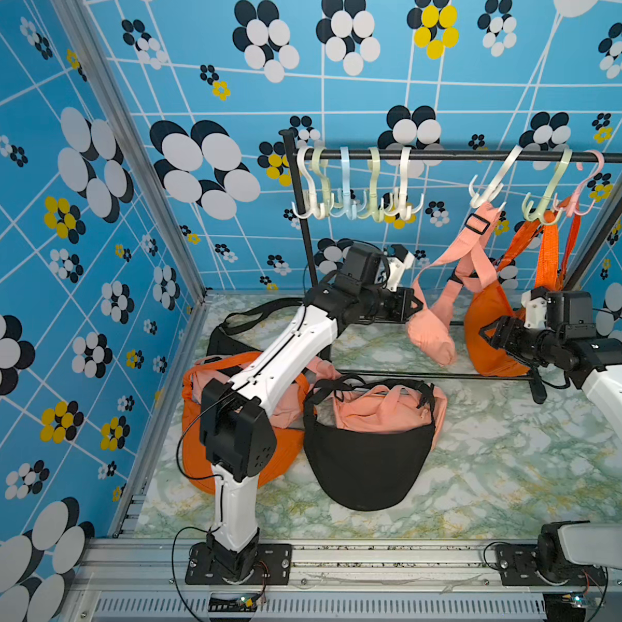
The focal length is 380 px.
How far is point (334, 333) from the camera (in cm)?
60.0
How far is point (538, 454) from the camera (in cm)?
89.9
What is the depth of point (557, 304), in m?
0.625
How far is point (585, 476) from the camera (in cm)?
86.1
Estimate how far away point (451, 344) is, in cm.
83.6
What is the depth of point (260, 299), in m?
1.212
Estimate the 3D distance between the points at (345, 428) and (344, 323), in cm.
36.6
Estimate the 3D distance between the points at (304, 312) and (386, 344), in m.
0.546
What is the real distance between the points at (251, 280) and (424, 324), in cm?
66.6
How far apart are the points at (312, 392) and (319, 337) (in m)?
0.328
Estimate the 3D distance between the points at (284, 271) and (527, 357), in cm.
78.7
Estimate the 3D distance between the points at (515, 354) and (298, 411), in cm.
49.9
